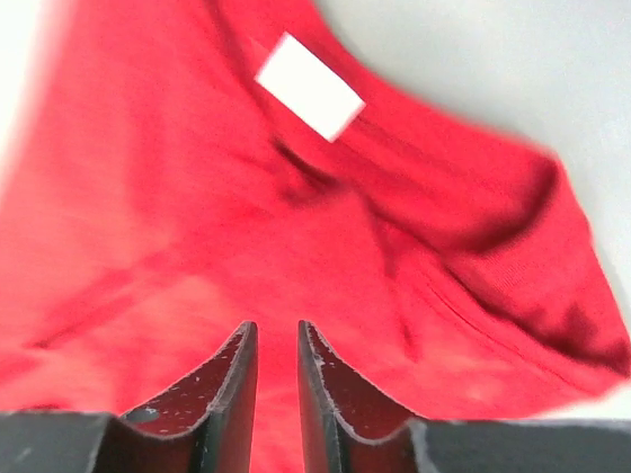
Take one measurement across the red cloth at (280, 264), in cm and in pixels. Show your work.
Physical size ≈ 27.8 cm
Opposite edges: (11, 162), (610, 390)
Apparent size = sqrt((610 - 11)^2 + (390 - 162)^2) = 641 px
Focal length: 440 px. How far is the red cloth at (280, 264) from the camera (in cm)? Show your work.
Depth = focal length * physical size / apparent size = 440 * 27.8 / 641 = 19.1 cm
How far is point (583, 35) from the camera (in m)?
0.136
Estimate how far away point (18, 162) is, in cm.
21.7
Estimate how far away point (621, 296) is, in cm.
15.8
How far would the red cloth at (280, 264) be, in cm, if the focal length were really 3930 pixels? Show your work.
Depth = focal length * physical size / apparent size = 3930 * 27.8 / 641 = 170.4 cm
